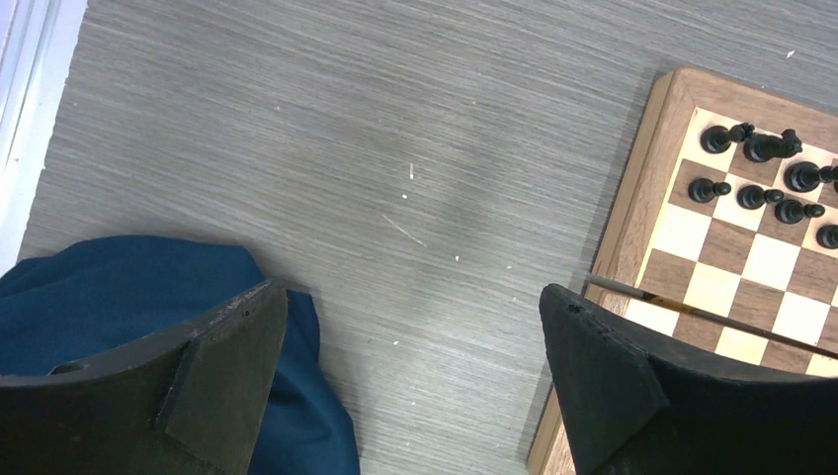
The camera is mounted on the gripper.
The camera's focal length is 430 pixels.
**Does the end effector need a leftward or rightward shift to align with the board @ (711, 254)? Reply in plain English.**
The lateral correction needed for the board @ (711, 254) is to the right.

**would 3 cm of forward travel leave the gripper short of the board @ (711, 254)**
Yep.

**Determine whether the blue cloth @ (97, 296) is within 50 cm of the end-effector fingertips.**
Yep.

